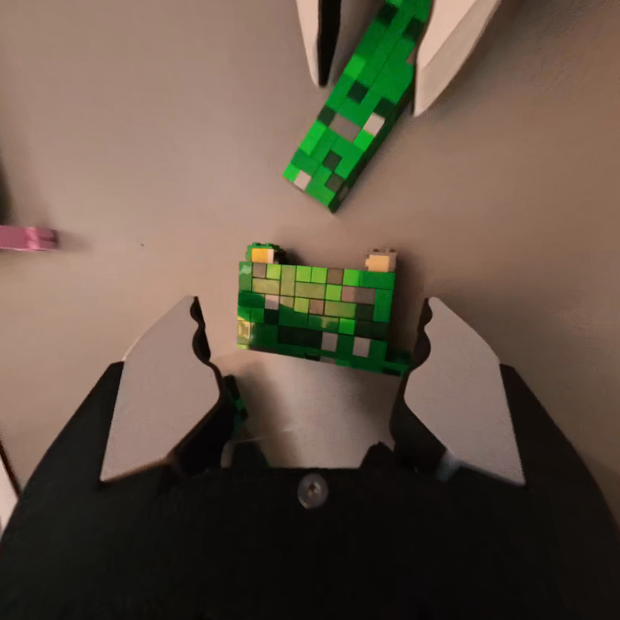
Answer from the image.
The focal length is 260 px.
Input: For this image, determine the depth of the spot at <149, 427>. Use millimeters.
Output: 64mm
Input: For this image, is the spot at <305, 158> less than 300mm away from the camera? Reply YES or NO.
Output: YES
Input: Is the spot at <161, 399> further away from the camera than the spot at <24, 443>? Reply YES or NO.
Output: NO
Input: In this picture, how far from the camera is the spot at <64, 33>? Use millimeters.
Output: 185mm
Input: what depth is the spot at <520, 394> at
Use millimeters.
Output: 73mm
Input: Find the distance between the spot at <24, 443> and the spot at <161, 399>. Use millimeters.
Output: 330mm
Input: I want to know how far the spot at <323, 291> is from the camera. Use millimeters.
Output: 130mm
